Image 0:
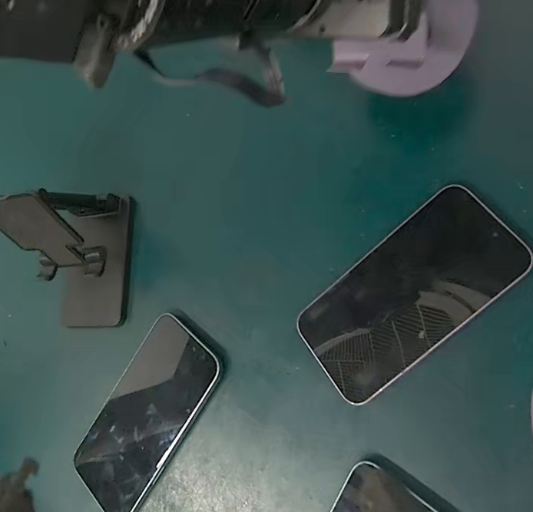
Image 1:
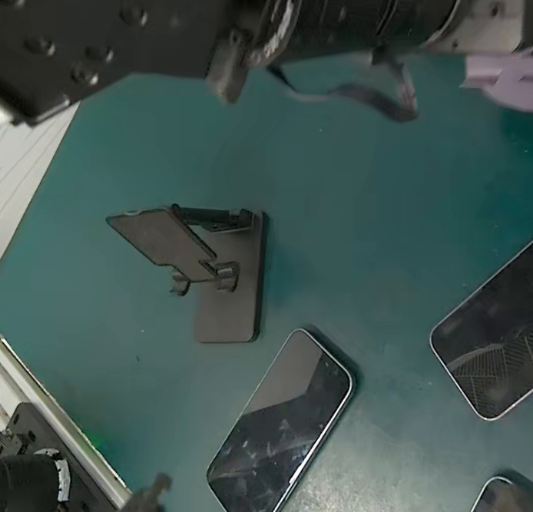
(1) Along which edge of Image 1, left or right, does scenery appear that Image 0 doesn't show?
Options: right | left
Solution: left
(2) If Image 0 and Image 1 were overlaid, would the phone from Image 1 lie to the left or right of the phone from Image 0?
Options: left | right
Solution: right
